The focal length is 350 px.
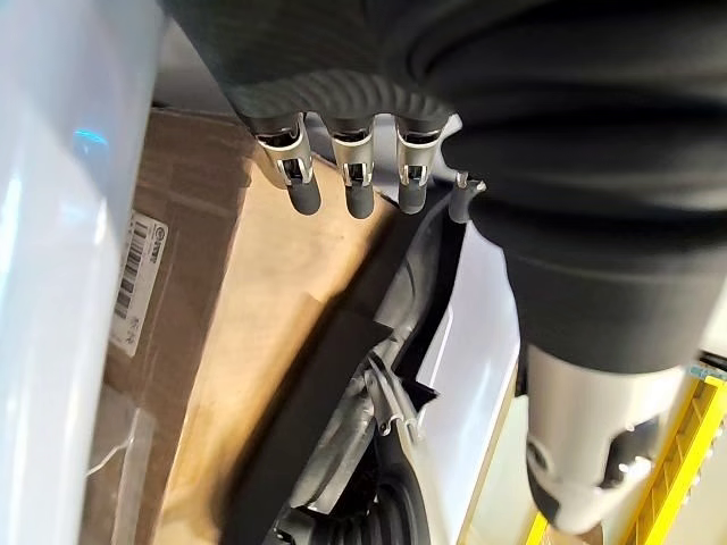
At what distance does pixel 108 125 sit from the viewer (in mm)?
74

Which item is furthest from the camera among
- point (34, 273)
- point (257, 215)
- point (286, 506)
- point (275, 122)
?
point (286, 506)

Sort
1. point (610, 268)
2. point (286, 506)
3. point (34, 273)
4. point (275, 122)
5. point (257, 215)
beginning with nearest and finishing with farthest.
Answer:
point (610, 268) → point (34, 273) → point (275, 122) → point (257, 215) → point (286, 506)

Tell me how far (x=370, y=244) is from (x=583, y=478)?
0.647ft

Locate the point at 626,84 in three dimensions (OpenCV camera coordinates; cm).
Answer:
(3.0, -2.5, 4.2)

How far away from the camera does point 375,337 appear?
8.91 inches

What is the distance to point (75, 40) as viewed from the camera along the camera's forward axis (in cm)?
6.7

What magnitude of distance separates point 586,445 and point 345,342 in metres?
0.174

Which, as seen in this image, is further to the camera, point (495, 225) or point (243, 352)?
point (243, 352)

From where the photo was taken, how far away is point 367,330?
230 mm

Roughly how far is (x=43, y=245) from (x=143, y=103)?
0.037 metres

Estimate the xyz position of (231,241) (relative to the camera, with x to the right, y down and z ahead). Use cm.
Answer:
(-6.5, -2.5, 16.6)

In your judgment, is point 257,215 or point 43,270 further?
point 257,215

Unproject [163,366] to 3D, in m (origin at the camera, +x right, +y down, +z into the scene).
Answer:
(-0.110, 0.038, 0.190)

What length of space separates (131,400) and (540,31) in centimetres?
24.1

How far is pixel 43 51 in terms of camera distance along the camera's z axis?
0.063 meters

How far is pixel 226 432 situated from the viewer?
203 millimetres

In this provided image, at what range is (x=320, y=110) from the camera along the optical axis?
86mm

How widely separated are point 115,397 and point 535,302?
24.0 cm

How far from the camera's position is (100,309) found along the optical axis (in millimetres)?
82

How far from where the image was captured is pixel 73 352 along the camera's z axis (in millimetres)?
79

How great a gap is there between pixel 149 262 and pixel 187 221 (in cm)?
3.9

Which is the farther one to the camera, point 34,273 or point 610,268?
point 34,273
